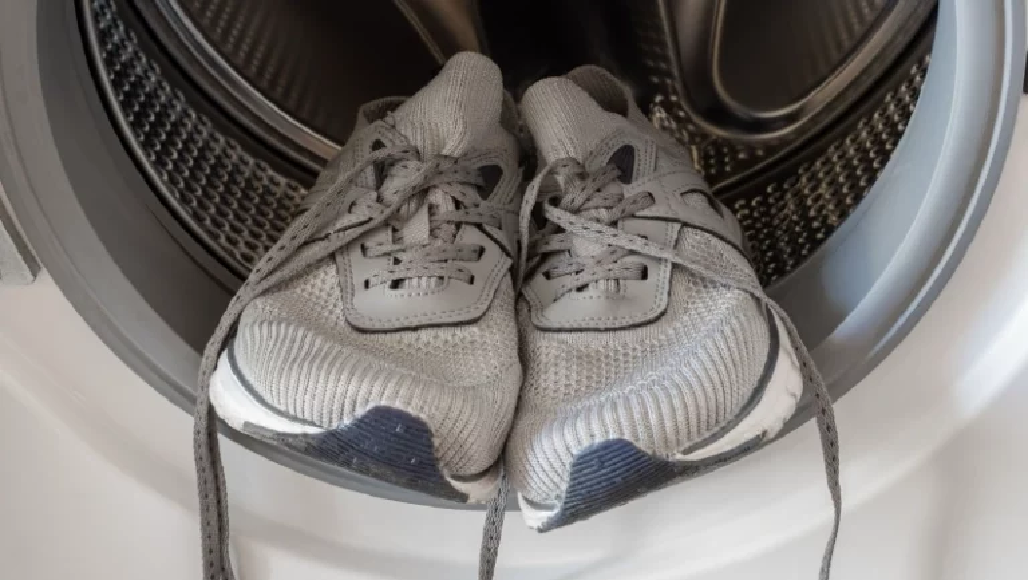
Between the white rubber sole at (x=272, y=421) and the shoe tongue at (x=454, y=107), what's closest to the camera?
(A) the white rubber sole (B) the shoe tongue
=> A
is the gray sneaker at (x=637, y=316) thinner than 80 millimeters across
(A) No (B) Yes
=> A
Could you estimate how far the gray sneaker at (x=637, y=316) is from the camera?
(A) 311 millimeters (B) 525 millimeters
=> B
